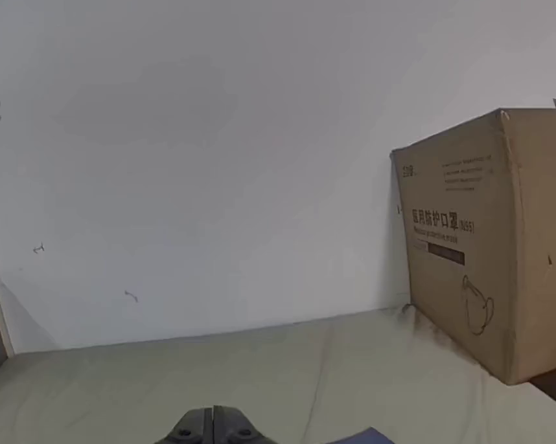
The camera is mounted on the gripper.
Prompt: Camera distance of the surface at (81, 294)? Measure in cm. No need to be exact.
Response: It's about 115 centimetres away.

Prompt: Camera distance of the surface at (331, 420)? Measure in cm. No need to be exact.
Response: It's about 58 centimetres away.

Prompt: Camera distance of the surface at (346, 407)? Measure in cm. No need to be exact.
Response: It's about 62 centimetres away.

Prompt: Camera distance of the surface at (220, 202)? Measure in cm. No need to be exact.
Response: It's about 116 centimetres away.

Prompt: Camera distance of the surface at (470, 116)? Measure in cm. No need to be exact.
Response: It's about 118 centimetres away.

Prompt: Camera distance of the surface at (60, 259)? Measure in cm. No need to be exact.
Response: It's about 114 centimetres away.

